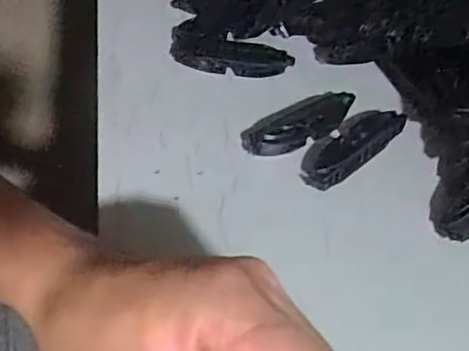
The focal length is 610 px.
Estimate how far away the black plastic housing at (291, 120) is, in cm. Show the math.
Opposite edges: (243, 149), (355, 98)
True size ≈ 8.0 cm
Apparent size = √((355 − 243)² + (149 − 98)²) = 123 px
Distance = focal length × true size / apparent size = 610 × 8.0 / 123 = 39.7 cm
